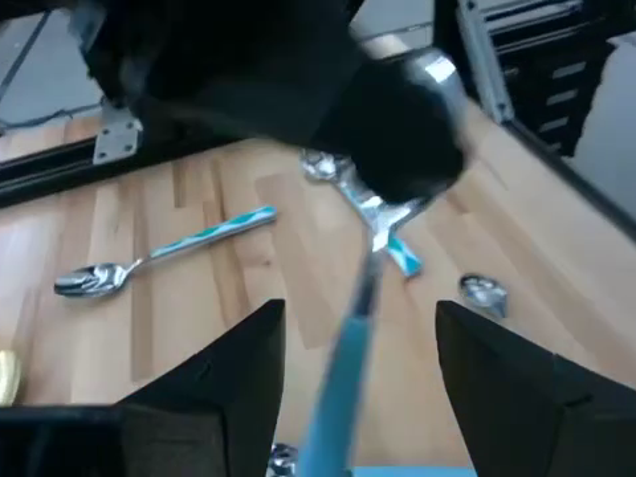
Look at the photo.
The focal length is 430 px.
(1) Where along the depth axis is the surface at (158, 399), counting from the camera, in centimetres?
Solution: 5.9 cm
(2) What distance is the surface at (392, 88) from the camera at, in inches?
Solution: 4.1 in
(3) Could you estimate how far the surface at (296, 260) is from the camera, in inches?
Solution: 14.8 in
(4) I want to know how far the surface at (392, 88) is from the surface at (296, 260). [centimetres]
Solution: 28.0 cm
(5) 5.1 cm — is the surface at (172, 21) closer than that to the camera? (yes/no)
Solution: no
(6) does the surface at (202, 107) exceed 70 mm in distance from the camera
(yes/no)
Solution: yes
